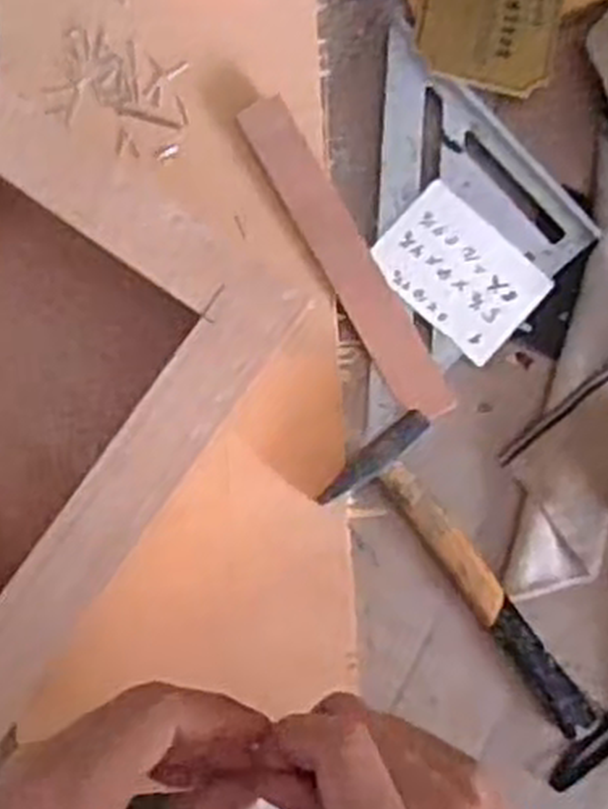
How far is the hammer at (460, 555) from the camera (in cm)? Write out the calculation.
Edges: (342, 468), (598, 723)
Real size parallel to the image plane ≈ 20.7 cm
Size in pixels = √((598 − 342)² + (723 − 468)²) = 361 px
Focal length ≈ 1050 px
Distance = focal length × real size / size in pixels = 1050 × 20.7 / 361 = 60.2 cm
